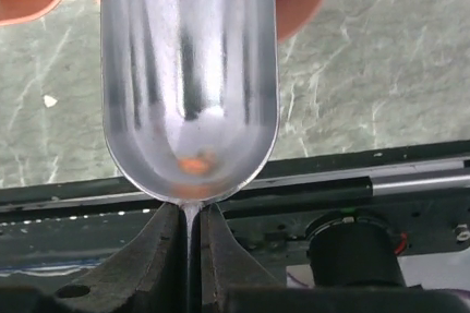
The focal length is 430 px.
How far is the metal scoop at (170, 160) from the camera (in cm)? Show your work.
Actual size ~ 4.6 cm
Edges: (116, 162), (267, 157)
Apparent size = sqrt((267 - 116)**2 + (162 - 157)**2) = 151 px
Depth = focal length * actual size / apparent size = 430 * 4.6 / 151 = 13.1 cm
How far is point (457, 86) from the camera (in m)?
0.257
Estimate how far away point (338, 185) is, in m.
0.320
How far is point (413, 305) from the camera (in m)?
0.033
